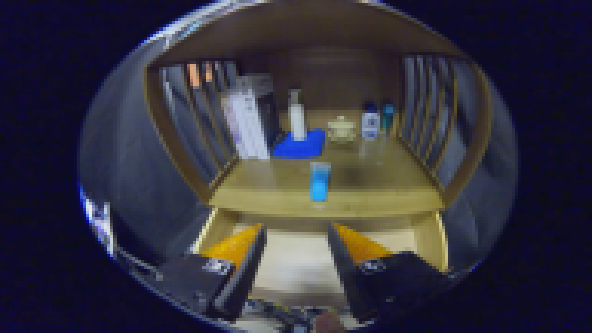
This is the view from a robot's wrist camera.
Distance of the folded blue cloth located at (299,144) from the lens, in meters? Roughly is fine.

0.45 meters or so.

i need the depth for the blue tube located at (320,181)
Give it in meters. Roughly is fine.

Its depth is about 0.29 meters.

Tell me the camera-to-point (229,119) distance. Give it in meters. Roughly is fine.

Roughly 0.35 meters.

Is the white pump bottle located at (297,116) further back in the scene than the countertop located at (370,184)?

yes

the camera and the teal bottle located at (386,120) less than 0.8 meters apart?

yes

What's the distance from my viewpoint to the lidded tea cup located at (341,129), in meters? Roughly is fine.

That's 0.42 meters.

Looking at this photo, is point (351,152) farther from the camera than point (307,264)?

yes

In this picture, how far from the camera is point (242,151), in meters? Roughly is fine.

Somewhere near 0.42 meters.

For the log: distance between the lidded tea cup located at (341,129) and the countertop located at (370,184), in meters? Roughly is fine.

Approximately 0.22 meters.

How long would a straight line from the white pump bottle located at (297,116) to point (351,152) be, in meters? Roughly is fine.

0.20 meters

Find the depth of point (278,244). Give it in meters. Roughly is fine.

0.31 meters or so.

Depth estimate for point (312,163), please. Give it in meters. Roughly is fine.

The depth is 0.38 meters.

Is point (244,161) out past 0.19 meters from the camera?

yes

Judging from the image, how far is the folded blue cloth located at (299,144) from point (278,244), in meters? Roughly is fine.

About 0.33 meters.

